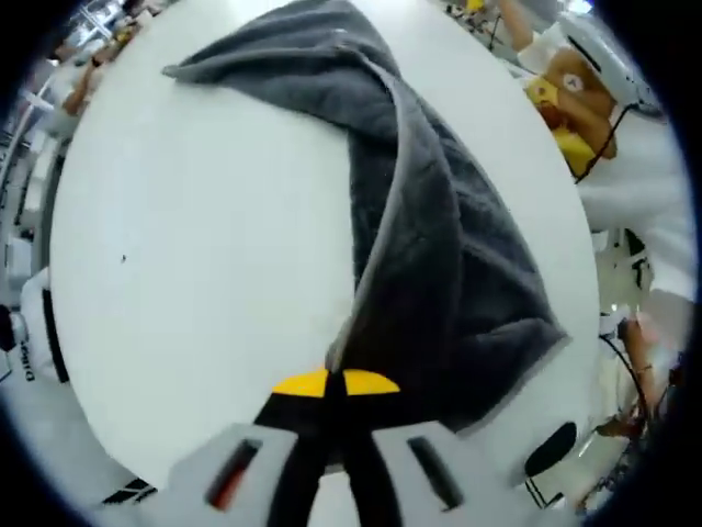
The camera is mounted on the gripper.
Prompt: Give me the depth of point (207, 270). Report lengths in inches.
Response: Point (207, 270) sits about 5.9 in away.

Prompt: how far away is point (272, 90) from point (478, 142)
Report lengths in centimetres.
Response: Looks like 22.1 cm.

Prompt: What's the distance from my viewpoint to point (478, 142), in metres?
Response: The camera is 0.196 m from point (478, 142).

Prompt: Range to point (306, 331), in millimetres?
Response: Its depth is about 151 mm.

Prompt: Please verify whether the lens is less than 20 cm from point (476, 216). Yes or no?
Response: yes

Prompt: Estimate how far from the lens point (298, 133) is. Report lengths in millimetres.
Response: It's roughly 169 mm from the lens.

